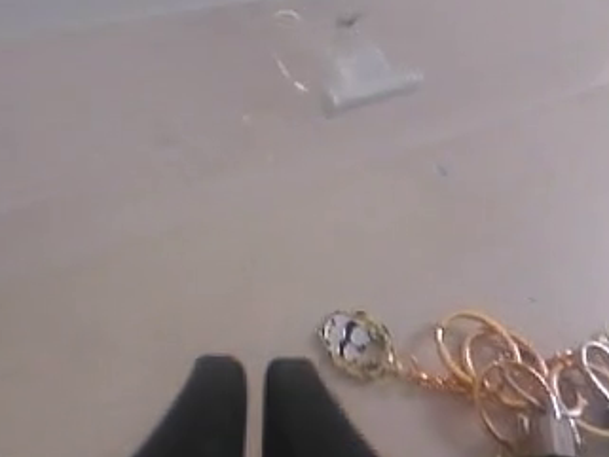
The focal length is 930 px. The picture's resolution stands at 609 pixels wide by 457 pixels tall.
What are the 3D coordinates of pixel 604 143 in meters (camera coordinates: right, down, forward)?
(0.127, -0.036, 0.402)

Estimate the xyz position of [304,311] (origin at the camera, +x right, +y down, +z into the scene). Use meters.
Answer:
(0.000, 0.026, 0.287)

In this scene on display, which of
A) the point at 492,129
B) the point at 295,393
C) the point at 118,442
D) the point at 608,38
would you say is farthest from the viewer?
the point at 608,38

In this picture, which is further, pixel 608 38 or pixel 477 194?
pixel 608 38

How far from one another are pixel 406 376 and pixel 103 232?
0.101 m

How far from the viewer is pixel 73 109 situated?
0.983ft

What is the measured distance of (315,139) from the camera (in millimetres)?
337

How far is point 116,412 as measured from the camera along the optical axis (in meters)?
0.245

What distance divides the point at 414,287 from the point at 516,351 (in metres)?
0.038

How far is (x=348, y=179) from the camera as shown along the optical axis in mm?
330

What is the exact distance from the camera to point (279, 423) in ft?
0.318

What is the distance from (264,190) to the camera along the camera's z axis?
31.2 centimetres

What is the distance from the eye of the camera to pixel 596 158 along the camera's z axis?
393 mm

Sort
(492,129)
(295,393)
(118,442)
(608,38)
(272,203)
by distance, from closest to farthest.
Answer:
(295,393), (118,442), (272,203), (492,129), (608,38)

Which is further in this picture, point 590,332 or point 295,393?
point 590,332

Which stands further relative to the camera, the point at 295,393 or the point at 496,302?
the point at 496,302

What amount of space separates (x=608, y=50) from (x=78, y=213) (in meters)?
0.287

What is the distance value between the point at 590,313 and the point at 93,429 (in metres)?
0.182

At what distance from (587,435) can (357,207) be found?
0.338 ft

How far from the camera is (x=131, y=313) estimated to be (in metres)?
0.265

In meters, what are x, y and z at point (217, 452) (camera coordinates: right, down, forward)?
(-0.008, 0.021, 0.089)

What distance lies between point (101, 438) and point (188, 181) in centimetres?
9.6

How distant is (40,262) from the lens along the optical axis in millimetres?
264
